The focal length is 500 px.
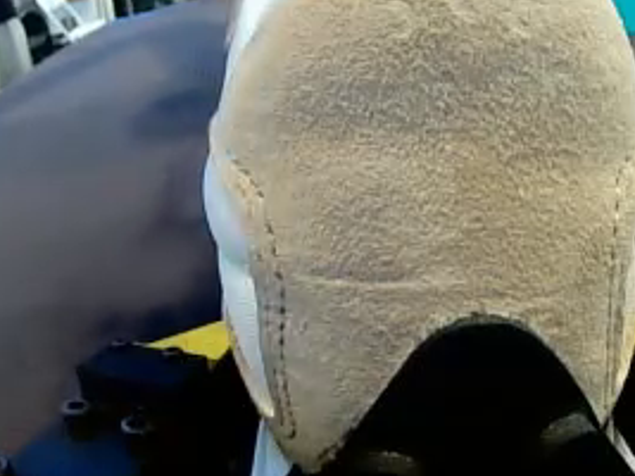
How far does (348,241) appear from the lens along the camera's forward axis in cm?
6.5

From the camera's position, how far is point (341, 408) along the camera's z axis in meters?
0.07

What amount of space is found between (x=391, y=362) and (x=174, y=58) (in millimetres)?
518

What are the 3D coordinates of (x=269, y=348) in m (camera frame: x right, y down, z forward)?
(-0.008, 0.017, 0.075)

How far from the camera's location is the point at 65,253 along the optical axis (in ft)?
0.74

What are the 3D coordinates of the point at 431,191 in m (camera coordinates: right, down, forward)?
(0.014, -0.006, 0.061)

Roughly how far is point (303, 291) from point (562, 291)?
3.5 cm

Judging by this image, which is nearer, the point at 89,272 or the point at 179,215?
the point at 89,272

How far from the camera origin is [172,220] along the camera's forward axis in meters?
0.24

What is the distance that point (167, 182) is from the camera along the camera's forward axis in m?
0.27

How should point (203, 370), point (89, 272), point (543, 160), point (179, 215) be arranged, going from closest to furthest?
point (543, 160), point (203, 370), point (89, 272), point (179, 215)

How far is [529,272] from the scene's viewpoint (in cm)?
6.1

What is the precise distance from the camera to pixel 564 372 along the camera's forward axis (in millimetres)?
62

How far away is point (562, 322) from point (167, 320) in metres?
0.15

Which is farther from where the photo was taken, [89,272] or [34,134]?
[34,134]

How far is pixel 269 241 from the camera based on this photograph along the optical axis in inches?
2.74

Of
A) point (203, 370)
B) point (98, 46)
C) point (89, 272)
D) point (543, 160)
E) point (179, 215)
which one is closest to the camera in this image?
point (543, 160)

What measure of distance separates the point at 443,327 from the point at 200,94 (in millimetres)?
367

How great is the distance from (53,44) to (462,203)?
12.840 feet

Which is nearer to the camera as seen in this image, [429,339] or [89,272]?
[429,339]

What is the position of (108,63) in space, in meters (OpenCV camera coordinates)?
(-0.268, -0.196, 0.556)

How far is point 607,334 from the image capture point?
0.214 ft

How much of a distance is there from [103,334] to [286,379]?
0.422 ft
